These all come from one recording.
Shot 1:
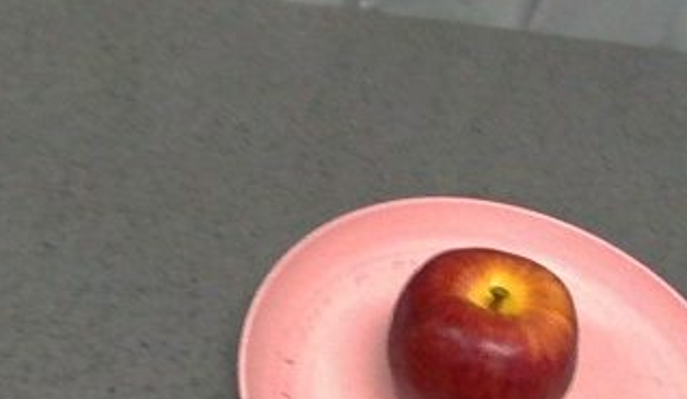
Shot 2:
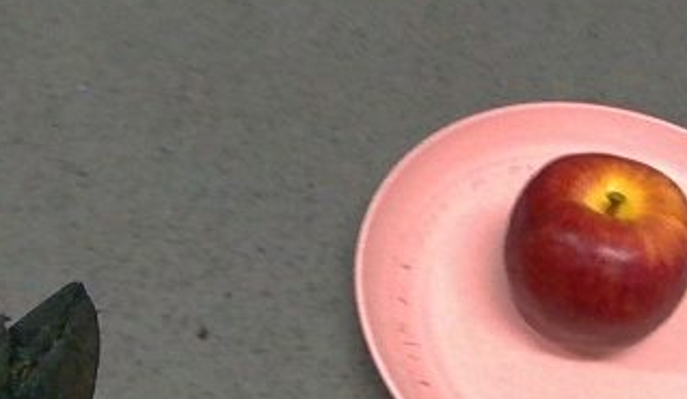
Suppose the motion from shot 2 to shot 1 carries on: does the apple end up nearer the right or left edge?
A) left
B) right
A)
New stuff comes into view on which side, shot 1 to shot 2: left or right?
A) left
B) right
A)
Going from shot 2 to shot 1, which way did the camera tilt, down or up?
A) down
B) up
B)
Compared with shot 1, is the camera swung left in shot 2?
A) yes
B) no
A)
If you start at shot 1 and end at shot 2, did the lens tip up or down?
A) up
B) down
B)
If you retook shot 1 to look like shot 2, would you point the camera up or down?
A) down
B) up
A)
